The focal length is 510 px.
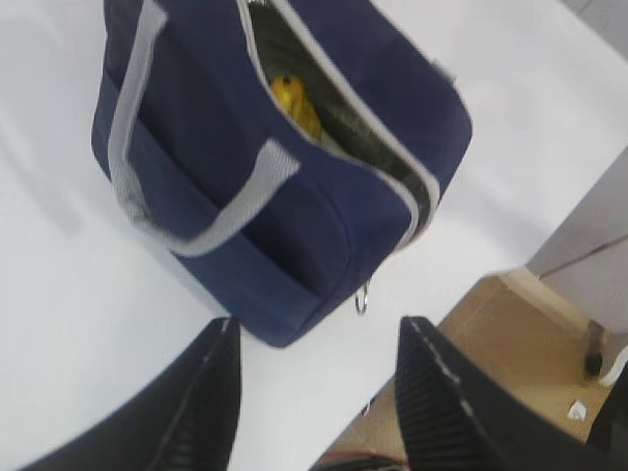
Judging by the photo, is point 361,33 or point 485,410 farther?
point 361,33

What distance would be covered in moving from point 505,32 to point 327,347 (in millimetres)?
471

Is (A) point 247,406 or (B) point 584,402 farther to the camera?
(B) point 584,402

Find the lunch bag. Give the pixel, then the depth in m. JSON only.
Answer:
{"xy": [281, 163], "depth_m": 0.232}

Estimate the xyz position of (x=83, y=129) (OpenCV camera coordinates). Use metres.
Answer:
(-0.198, -0.091, 0.436)

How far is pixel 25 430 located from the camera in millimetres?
342

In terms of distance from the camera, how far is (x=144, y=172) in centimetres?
32.4

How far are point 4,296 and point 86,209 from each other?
0.086 meters

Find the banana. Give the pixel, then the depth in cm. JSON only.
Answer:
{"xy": [295, 106], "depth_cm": 30.9}

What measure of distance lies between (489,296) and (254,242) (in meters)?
1.202

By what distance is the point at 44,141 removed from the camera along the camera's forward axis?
0.423m

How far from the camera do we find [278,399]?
39.3 centimetres

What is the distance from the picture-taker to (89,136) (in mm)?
435

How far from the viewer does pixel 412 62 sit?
0.312 meters

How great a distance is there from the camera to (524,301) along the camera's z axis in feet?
4.654

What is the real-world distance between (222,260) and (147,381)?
0.110 metres

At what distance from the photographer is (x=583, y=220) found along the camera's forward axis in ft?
3.578

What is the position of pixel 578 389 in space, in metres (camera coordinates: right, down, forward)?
(0.691, 0.401, 1.361)
